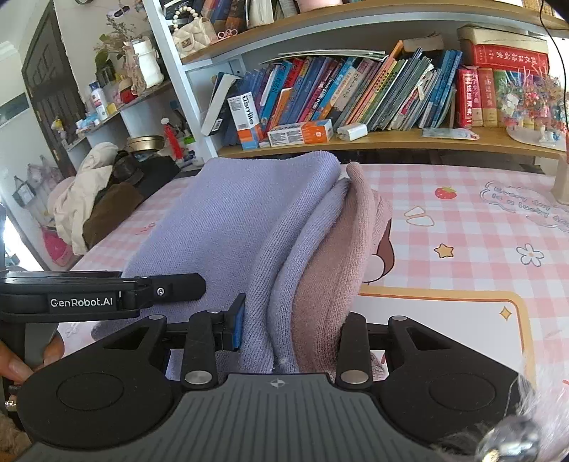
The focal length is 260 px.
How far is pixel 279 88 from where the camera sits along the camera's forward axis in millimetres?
574

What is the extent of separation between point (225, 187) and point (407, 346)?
0.187m

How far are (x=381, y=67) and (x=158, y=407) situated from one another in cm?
61.5

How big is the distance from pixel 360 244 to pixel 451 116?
54.7cm

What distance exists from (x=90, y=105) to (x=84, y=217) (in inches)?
41.71

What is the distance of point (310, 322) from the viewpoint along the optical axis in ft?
0.318

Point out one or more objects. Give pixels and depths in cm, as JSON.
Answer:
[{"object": "dusty-pink garment", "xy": [331, 277], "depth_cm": 10.6}, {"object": "brass-coloured bowl", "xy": [146, 142], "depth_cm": 81.0}]

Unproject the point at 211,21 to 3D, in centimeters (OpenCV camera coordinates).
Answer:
(-16.1, -53.6, 48.3)

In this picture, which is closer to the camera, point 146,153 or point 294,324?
point 294,324

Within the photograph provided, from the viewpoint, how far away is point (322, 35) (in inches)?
22.29

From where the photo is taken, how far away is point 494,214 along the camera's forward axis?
28.9 cm

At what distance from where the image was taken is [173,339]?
0.083 m

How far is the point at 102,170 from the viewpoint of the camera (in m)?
0.748

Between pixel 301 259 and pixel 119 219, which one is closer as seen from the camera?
pixel 301 259

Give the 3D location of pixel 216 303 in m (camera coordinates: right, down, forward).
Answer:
(-0.034, 0.038, 0.147)

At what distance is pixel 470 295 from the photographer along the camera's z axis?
21.6 cm

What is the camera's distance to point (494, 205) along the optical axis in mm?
301

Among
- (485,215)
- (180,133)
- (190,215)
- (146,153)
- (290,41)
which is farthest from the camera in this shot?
(180,133)
